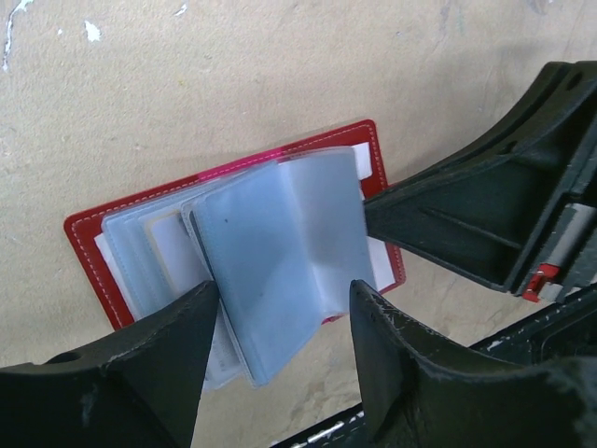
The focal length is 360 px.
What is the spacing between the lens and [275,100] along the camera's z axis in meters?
0.179

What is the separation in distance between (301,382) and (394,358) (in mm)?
155

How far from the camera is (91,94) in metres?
0.146

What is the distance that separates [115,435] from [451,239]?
0.160 meters

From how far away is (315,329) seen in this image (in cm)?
19.1

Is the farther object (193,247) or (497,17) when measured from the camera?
(497,17)

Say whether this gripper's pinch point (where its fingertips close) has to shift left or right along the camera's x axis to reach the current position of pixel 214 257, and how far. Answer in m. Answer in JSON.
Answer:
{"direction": "left", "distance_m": 0.027}

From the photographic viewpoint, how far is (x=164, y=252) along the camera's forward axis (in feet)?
0.498

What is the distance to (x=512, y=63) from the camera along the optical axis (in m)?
0.245

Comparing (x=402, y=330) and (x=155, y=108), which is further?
(x=155, y=108)

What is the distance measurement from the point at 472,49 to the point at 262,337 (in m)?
0.214

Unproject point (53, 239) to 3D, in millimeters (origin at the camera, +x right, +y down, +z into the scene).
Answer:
(-104, 5, 149)

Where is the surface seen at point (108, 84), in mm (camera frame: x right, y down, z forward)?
(-80, -59, 147)

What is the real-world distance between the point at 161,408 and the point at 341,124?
15.9 centimetres

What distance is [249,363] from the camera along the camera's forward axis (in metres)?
0.160

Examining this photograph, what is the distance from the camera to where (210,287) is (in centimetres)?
13.4

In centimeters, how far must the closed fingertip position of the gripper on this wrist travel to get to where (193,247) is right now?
4.0

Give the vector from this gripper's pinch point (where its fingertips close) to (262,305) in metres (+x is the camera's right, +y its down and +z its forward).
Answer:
(-0.010, 0.010, 0.012)

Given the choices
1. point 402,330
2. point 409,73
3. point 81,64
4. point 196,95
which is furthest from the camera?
point 409,73

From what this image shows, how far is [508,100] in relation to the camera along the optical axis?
9.83 inches

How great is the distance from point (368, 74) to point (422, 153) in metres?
0.060

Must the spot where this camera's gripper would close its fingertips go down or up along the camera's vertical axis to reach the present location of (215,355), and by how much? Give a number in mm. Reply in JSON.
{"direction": "down", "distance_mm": 32}

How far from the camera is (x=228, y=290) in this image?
14.8cm

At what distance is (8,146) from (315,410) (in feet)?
0.691

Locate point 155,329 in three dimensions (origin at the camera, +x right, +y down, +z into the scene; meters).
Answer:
(-0.037, 0.026, 0.090)

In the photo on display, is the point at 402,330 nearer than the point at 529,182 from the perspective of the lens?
Yes

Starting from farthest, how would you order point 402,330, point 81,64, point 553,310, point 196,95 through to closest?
point 553,310, point 196,95, point 81,64, point 402,330
